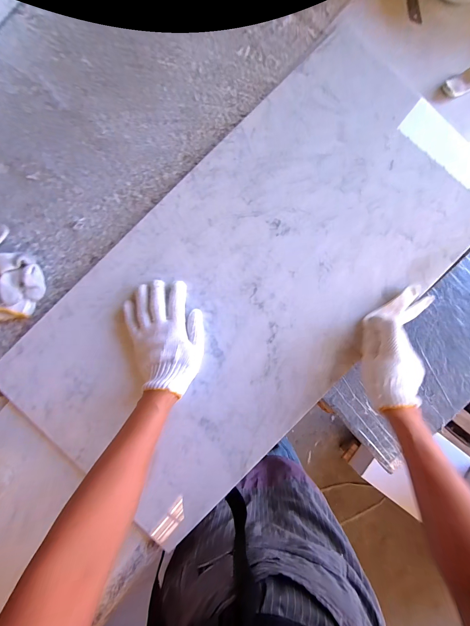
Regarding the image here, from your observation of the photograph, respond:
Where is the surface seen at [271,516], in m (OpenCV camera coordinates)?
(0.077, 0.434, 0.525)

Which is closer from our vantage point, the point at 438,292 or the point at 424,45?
the point at 424,45

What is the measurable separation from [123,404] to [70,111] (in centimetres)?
48.8

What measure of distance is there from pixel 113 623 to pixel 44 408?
1.534 m

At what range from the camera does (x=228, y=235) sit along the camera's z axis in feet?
1.397

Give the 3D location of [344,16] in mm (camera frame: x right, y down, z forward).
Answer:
(181, -482, 460)

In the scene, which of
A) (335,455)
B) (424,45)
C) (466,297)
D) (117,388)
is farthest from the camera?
(335,455)

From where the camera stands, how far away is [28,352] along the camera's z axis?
415mm

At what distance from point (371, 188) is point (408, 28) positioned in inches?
11.11

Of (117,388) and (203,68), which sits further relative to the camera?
(203,68)

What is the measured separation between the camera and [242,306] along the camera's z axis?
41.9cm

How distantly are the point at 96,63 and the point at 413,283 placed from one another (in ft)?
2.083

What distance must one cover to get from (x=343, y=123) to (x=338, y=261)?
0.724 feet

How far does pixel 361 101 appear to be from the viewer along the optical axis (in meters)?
0.443

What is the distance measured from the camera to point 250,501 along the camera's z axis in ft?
1.894

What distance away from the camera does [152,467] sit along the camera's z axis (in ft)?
1.304

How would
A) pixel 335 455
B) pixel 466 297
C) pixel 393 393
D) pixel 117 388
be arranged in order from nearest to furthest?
pixel 393 393, pixel 117 388, pixel 466 297, pixel 335 455

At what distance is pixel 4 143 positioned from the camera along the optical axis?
1.502 ft

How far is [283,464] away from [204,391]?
0.470 meters

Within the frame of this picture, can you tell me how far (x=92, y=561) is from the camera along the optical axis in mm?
223

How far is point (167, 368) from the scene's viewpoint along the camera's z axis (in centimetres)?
37.1

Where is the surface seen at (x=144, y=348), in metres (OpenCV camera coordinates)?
(-0.131, 0.053, 0.383)

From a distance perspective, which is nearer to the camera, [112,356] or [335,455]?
[112,356]
